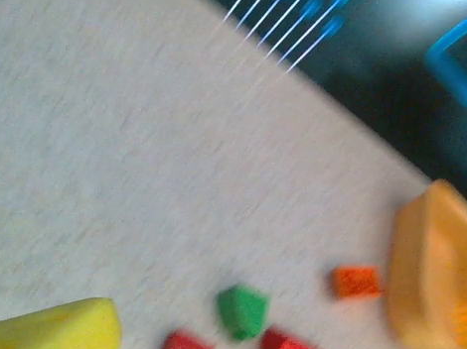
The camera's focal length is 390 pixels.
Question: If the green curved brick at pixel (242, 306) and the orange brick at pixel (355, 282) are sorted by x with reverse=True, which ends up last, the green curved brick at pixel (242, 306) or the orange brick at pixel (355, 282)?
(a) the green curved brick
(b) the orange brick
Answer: a

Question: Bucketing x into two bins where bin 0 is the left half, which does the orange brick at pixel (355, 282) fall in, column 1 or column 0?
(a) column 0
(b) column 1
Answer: b

